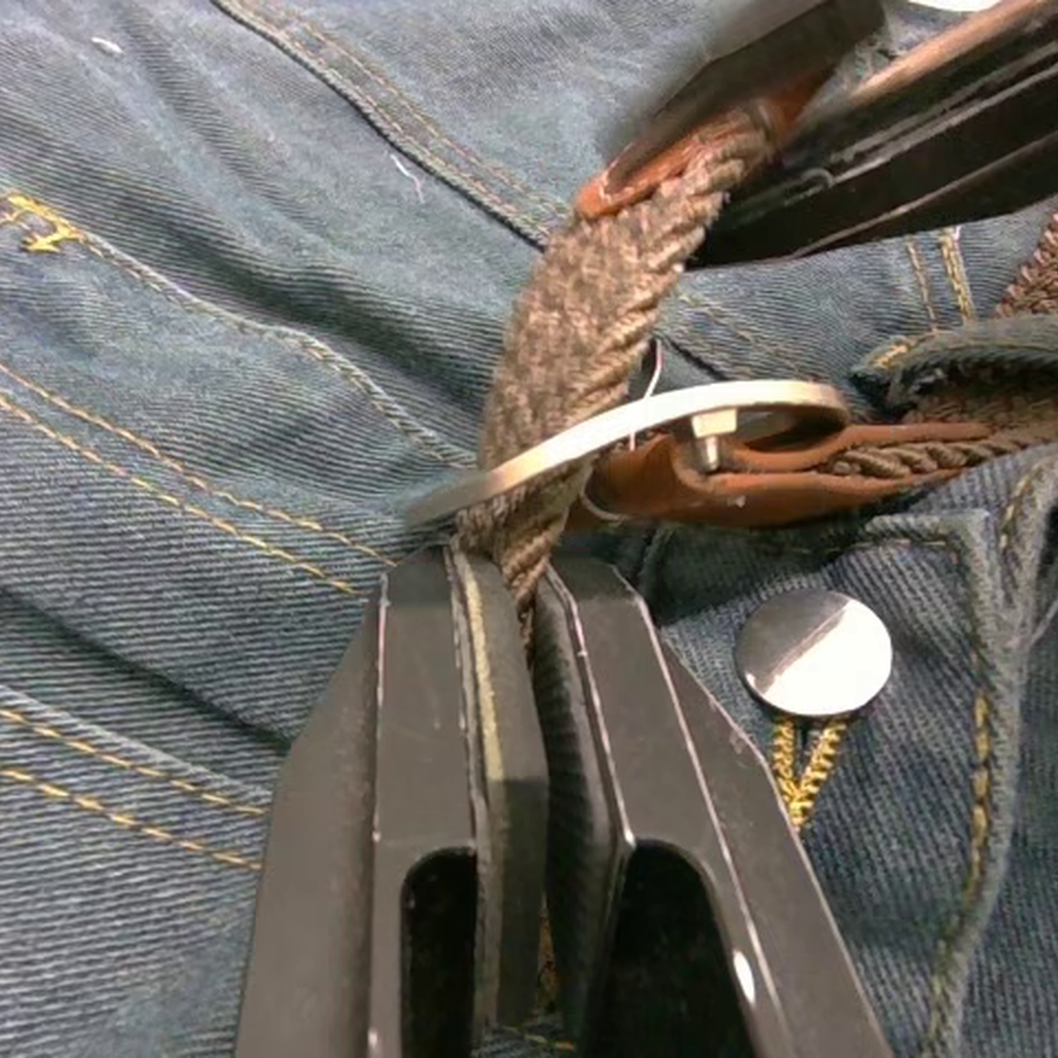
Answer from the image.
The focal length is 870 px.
Q1. Can you estimate how wide the metal button near column 814, row 653 actually is?
A1. 16 mm

